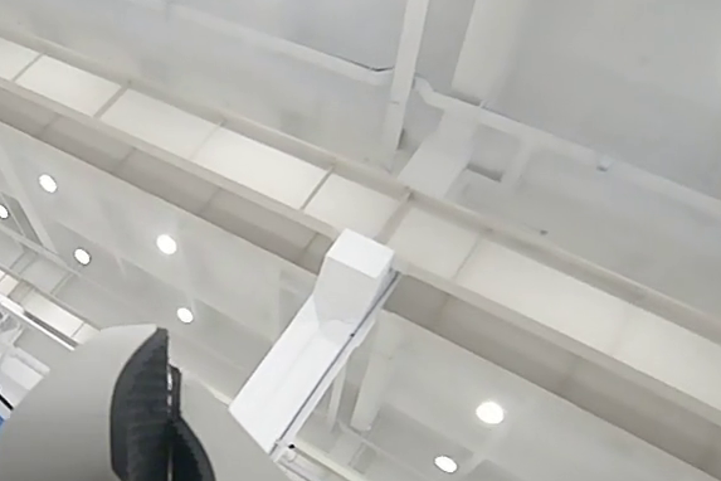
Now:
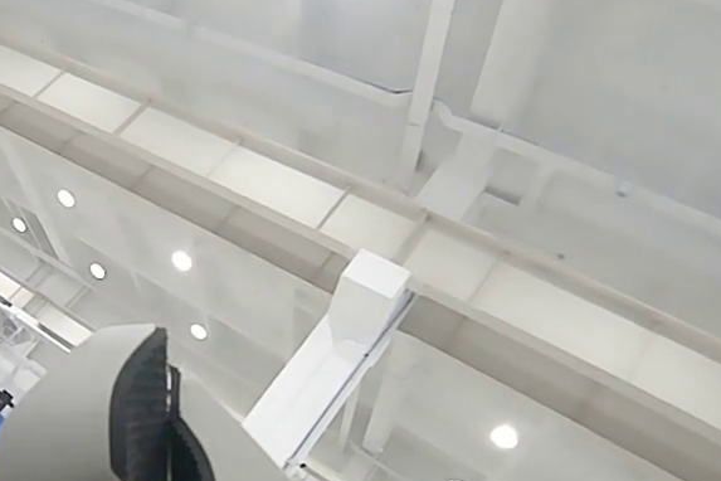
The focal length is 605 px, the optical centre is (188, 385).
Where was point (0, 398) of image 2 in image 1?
out of view
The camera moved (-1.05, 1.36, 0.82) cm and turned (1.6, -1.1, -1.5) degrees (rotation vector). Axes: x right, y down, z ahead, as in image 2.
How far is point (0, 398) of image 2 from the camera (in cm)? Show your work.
Match in image 1: out of view, so can't triangulate
Depth: about 371.4 cm
